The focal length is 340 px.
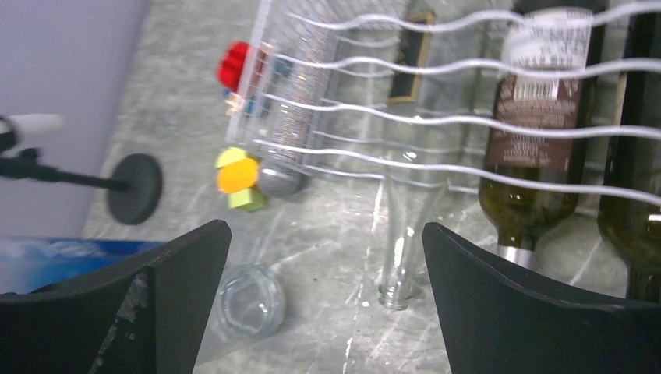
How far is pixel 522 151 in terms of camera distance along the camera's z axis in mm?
259

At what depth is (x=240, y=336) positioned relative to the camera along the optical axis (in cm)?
40.0

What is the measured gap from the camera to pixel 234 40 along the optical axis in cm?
51.7

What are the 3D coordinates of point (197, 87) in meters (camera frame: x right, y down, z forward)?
(-0.219, -0.154, 0.531)

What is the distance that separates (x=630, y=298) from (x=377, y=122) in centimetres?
27.6

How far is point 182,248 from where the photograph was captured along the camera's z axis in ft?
0.35

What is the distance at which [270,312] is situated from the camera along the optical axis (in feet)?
1.26

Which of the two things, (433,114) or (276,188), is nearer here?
(433,114)

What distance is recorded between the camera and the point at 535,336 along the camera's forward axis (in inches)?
2.52

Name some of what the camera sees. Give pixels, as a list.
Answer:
- clear wine bottle (397, 234)

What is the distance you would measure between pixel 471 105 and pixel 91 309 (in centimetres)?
34.6

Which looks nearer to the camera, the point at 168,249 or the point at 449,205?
the point at 168,249

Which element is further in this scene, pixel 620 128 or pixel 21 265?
pixel 21 265

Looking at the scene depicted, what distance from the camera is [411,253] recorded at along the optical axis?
354 mm

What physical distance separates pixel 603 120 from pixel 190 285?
1.116 feet

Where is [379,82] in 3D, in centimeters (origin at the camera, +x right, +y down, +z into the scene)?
(5.1, -12.4, 40.5)

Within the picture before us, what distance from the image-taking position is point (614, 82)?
0.29m

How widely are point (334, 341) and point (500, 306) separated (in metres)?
0.33
